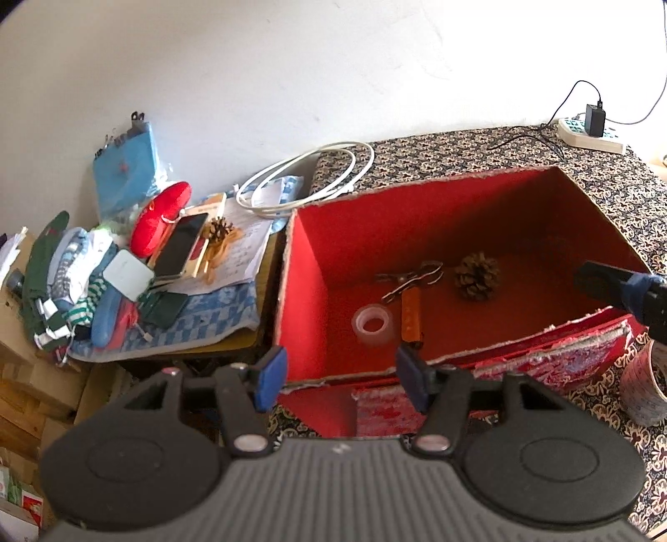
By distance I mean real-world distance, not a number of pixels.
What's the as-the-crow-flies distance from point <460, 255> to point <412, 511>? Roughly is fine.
approx. 331 mm
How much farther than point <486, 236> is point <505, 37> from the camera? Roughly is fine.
approx. 105 mm
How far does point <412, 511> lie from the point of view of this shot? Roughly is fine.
approx. 40 mm
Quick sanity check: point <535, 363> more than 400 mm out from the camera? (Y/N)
N
